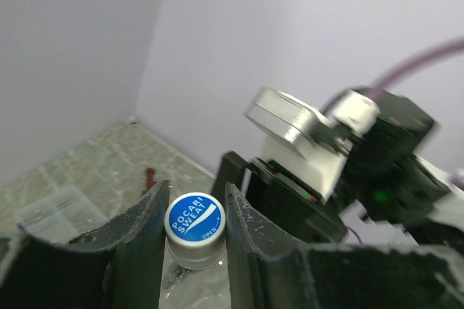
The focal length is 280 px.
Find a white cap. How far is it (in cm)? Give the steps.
Position in the image: (194, 214)
Opposite edges: (194, 192), (194, 268)
Apparent span = 268 - 192 = 76 px
Actual span ≈ 3.5 cm
Depth = focal length · actual span / apparent span = 280 · 3.5 / 76 = 12.9 cm
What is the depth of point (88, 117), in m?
0.770
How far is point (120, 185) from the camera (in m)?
0.749
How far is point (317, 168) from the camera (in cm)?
18.3
